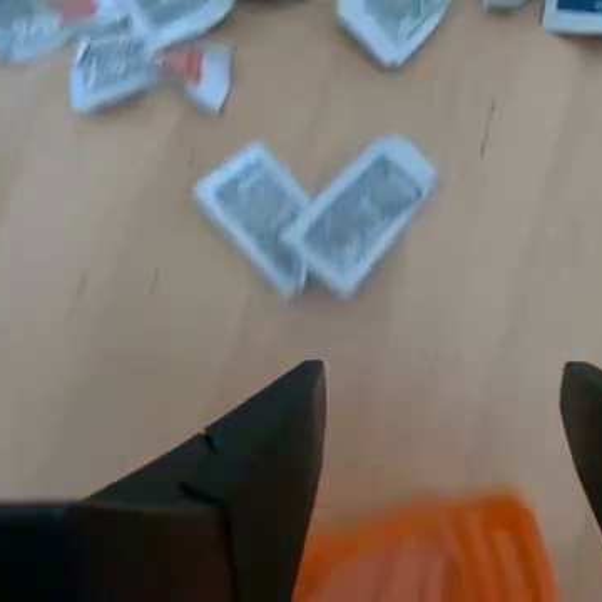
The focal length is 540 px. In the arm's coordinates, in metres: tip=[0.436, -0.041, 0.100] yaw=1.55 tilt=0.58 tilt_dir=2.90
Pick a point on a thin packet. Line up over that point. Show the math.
Thin packet: at (579, 24)
Where the gripper would land: (378, 400)
Error right in the image ≈ 0.076 m
Error up in the image ≈ 0.145 m
Image right, in the arm's axes = (cos(yaw), sin(yaw)) = (cos(1.55), sin(1.55)) = (0.021, 1.000)
Image up, in the arm's axes = (-sin(yaw), cos(yaw)) = (-1.000, 0.021)
Move = error right * image right + error up * image up = 0.076 * (0.021, 1.000) + 0.145 * (-1.000, 0.021) = (-0.143, 0.079) m
Goal = tip + move = (0.436, -0.041) + (-0.143, 0.079) = (0.293, 0.038) m
Distance to move = sqrt((-0.143)^2 + 0.079^2) = 0.163 m
Lined up before moving (within 0.02 m)? 0.163 >= 0.02, so no
